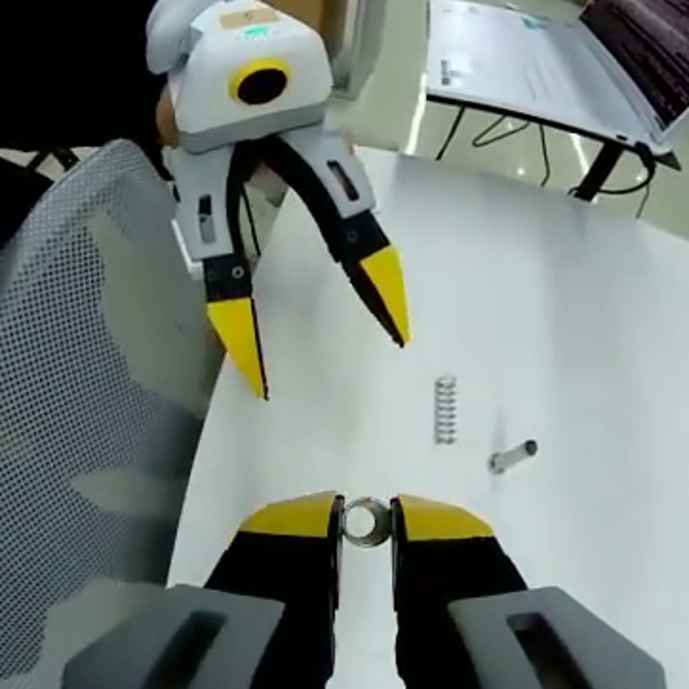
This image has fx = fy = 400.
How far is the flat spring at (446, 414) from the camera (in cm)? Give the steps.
True size ≈ 5.4 cm
Edge pixels: (446, 375), (446, 444)
Size in the image = 444 - 375 = 69 px
Distance = focal length * true size / size in the image = 400 * 5.4 / 69 = 31.3 cm
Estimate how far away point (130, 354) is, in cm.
24.6
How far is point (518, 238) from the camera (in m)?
0.407
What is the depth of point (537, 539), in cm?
25.5
